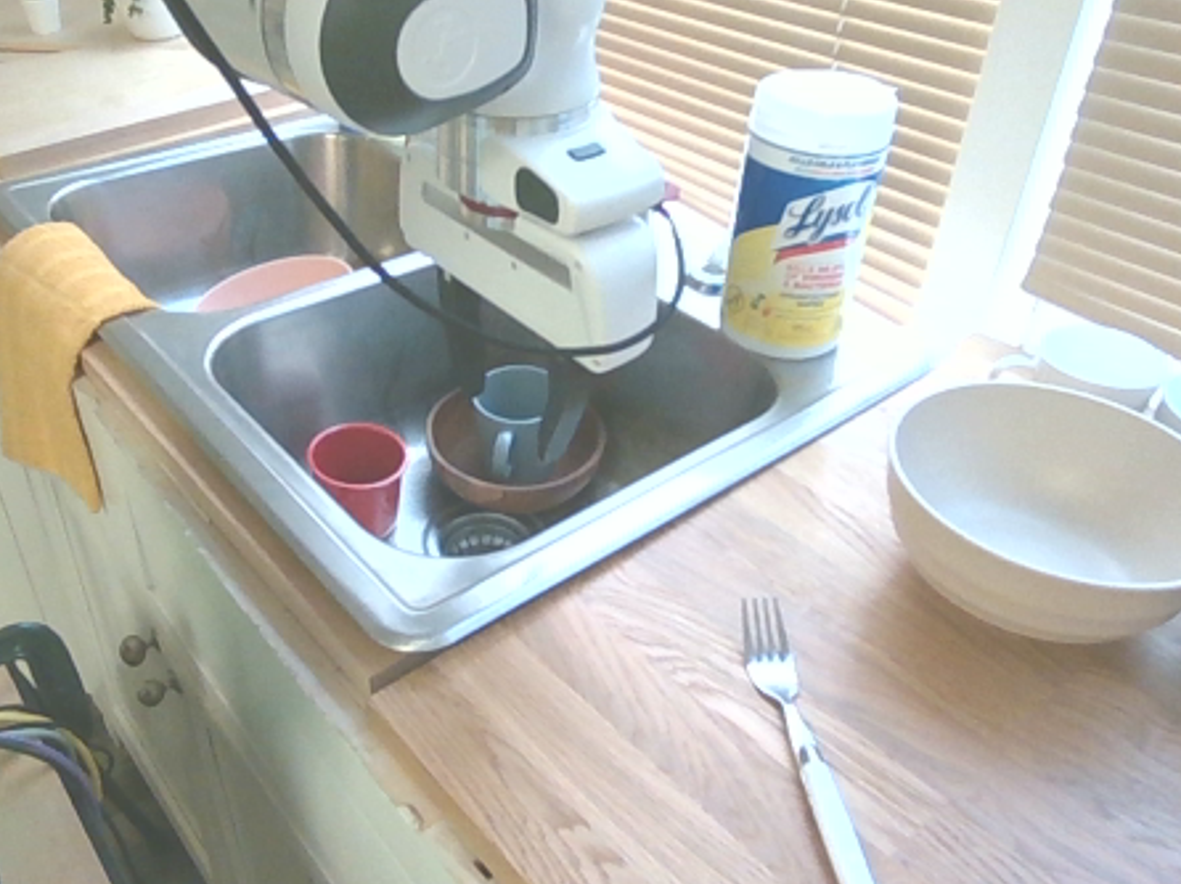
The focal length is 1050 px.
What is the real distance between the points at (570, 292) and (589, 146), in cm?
7.3
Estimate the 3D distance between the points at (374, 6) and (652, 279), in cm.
19.9
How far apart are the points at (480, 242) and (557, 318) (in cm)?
7.3
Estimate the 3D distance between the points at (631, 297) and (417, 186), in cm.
17.5
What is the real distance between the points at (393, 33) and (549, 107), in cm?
11.4
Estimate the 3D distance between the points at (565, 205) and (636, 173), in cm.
4.6
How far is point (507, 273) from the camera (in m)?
0.586
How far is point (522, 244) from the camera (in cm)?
56.8
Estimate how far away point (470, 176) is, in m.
0.539
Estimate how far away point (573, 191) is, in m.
0.502
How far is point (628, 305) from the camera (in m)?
0.530
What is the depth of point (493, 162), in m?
0.522
